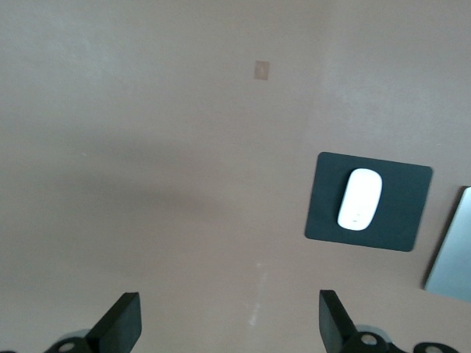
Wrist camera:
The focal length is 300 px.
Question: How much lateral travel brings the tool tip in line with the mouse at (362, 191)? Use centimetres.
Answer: Probably 20.4 cm to the right.

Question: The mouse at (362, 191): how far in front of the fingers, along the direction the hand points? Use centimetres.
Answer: Roughly 35.9 cm ahead of the tips.

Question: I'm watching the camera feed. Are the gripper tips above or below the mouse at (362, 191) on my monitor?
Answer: The gripper tips appear below the mouse at (362, 191) in the shot.

